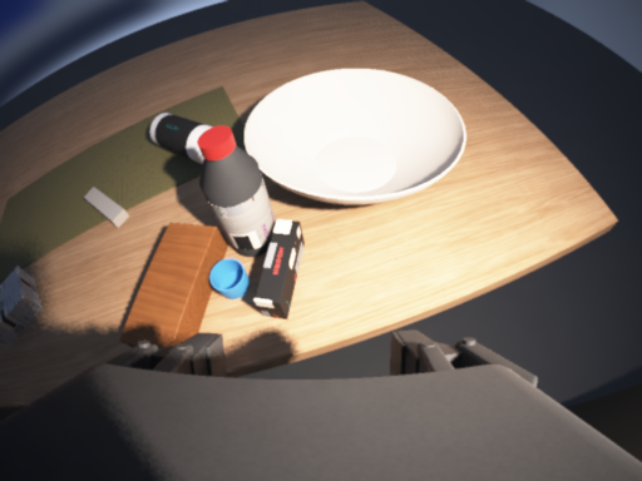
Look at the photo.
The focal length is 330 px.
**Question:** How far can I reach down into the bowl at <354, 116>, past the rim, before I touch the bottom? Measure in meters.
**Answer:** 0.071 m.

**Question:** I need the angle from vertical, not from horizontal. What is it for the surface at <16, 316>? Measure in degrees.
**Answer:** 1°.

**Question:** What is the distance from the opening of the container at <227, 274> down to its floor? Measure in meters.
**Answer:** 0.021 m.

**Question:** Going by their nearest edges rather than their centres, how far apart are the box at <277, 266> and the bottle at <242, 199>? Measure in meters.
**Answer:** 0.008 m.

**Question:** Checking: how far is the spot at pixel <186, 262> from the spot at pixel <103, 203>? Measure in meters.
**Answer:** 0.218 m.

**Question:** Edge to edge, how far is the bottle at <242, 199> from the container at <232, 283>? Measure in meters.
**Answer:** 0.017 m.

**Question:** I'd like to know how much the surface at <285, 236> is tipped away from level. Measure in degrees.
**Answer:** 0°.

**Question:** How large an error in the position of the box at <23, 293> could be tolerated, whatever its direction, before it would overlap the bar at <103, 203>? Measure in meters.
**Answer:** 0.149 m.

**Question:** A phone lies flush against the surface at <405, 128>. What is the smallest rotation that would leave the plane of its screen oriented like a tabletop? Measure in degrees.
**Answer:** 38°.

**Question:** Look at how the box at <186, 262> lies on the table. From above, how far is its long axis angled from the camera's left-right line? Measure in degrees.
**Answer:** 80°.

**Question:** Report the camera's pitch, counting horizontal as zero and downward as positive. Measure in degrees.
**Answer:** 56°.

